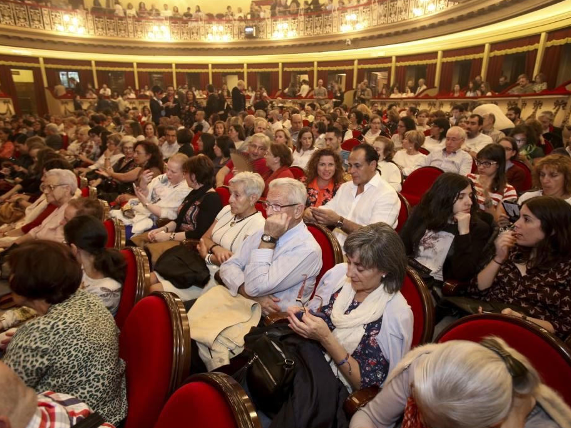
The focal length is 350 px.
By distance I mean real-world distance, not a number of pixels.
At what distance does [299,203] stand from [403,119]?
424 cm

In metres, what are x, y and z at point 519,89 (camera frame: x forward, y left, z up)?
(8.57, -5.71, 3.03)

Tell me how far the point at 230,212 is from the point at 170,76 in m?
20.3

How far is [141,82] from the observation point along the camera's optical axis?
19890 mm

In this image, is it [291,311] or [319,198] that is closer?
[291,311]

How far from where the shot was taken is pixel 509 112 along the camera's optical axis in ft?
21.4

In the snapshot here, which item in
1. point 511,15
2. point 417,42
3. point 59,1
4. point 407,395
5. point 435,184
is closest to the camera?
point 407,395

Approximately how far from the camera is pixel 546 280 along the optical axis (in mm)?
1697

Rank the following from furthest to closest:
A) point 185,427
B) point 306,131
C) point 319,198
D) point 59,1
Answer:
point 59,1, point 306,131, point 319,198, point 185,427

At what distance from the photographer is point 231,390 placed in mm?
892

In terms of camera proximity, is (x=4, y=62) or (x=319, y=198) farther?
(x=4, y=62)

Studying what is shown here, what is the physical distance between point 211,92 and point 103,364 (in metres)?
9.80

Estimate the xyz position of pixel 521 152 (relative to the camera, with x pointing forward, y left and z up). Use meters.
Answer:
(4.35, -2.93, 0.76)

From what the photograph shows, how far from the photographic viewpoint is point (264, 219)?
95.6 inches

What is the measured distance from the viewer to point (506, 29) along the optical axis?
10.6 m

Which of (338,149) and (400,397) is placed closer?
(400,397)

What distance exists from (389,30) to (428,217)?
1359 cm

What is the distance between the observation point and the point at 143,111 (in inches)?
495

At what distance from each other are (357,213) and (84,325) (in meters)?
2.06

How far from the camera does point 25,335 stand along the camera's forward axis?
1196 mm

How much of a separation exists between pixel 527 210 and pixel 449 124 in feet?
13.0

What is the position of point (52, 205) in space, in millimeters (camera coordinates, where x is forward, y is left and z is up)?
(3155, 2049, 75)

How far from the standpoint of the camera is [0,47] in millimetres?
15617
